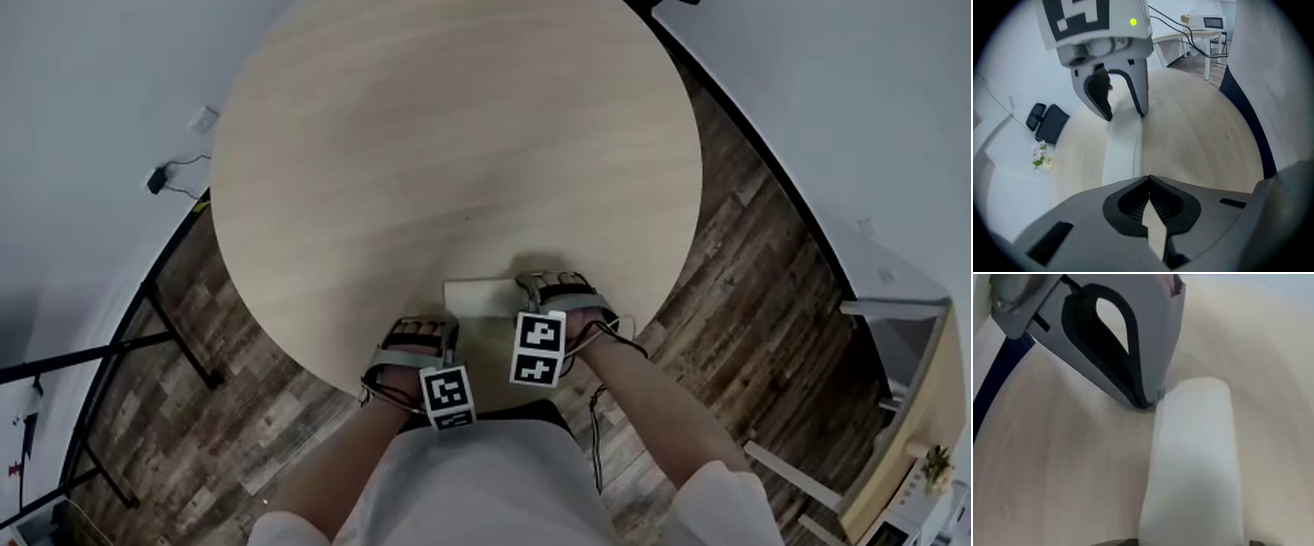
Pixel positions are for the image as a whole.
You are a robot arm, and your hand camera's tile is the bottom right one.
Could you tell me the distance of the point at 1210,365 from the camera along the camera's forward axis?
0.656ft

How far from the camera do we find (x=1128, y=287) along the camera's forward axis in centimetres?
8.8

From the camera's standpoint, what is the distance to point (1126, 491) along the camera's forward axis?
12.5 cm

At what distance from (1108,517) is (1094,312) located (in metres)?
0.143

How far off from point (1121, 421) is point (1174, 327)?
0.283 ft

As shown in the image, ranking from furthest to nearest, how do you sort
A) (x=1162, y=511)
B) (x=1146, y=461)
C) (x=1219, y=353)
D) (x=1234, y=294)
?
1. (x=1234, y=294)
2. (x=1219, y=353)
3. (x=1146, y=461)
4. (x=1162, y=511)

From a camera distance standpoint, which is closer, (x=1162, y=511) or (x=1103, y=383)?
(x=1162, y=511)

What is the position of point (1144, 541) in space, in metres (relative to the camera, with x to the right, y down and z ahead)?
(-0.003, 0.084, 0.101)

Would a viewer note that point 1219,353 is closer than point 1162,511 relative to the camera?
No

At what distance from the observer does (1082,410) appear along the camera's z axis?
17.0 cm

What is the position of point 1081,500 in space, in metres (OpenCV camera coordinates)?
(-0.048, 0.063, 0.124)

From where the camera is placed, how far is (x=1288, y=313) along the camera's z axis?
31.5cm

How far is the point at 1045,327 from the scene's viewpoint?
0.358 feet

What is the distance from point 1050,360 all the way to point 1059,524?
0.573 feet

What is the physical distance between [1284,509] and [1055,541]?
0.178m

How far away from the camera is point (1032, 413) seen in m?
0.173

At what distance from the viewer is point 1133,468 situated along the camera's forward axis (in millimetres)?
135

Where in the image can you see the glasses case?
(1188,470)
